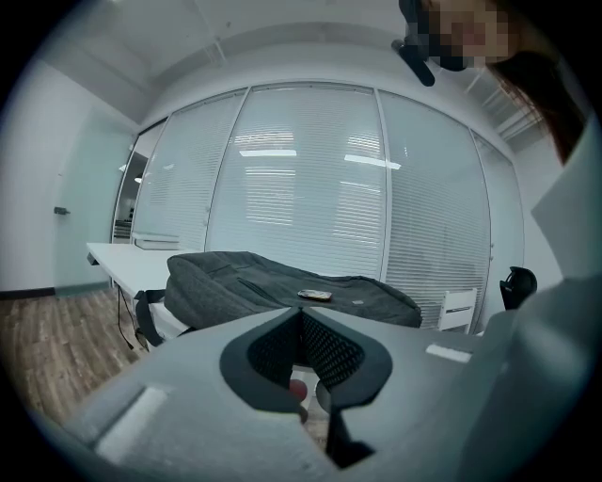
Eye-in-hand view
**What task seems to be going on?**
The gripper seems to be handling something around a grey bag, though the exact task isn't clear.

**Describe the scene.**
A fisheye view shows an office-like room with a wood-look floor, white tables and a wall of glass panels with blinds. A dark grey fabric bag lies in front of the gripper, with a small shiny object on top. Part of a person with a blurred face is visible at the top right.

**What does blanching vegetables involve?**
Brief boiling, then ice water

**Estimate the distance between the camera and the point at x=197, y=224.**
0.862 metres

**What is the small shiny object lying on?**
A dark grey fabric bag

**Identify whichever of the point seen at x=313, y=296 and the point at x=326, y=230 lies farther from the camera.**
The point at x=326, y=230

